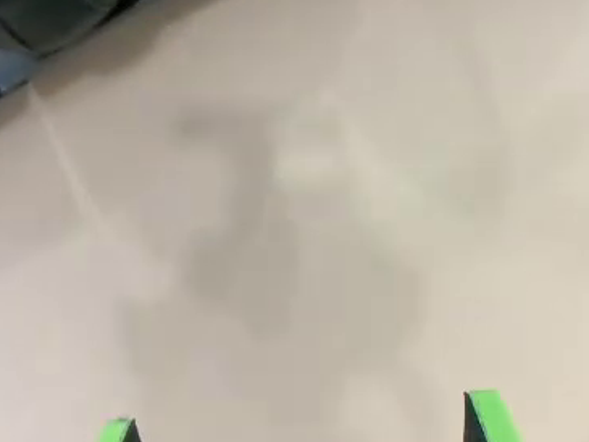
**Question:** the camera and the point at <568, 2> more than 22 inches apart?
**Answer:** Nope.

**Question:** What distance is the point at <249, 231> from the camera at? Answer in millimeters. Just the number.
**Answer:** 301

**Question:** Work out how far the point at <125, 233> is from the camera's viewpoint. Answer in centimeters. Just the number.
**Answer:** 29.9

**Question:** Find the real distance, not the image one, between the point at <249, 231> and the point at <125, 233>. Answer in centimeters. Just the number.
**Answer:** 6.6

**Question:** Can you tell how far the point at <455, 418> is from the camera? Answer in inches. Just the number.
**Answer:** 12.3

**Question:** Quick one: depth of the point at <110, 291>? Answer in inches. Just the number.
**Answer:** 11.9

